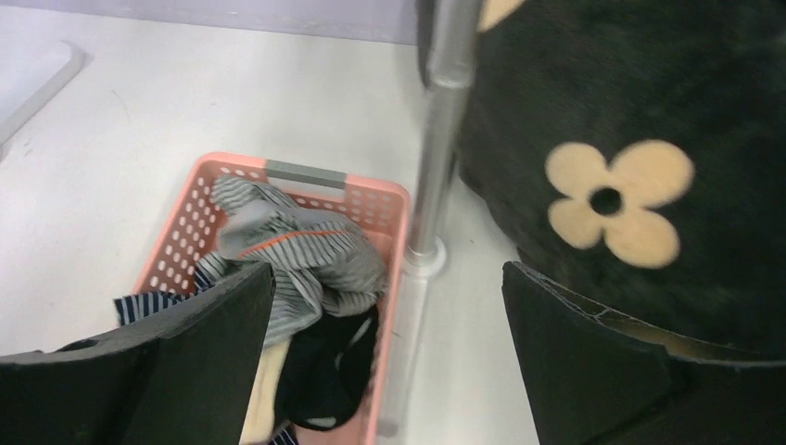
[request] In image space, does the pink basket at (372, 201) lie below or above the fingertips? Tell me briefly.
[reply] The pink basket at (372, 201) appears above the fingertips in the image.
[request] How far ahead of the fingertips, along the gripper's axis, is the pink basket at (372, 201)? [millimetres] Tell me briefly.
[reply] About 190 mm.
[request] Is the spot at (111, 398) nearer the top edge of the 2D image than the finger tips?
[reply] No.
